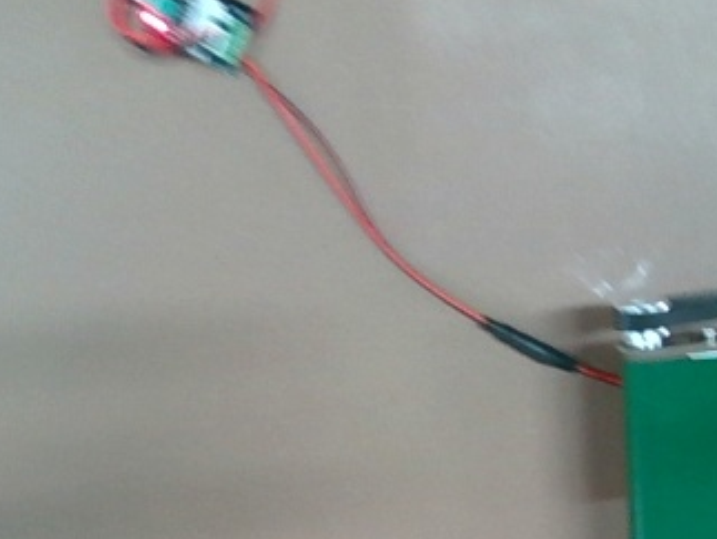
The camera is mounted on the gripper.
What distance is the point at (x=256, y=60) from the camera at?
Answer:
47.1 centimetres
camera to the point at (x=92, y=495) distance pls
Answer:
49.9 centimetres
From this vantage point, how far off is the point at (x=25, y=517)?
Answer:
50.1 centimetres
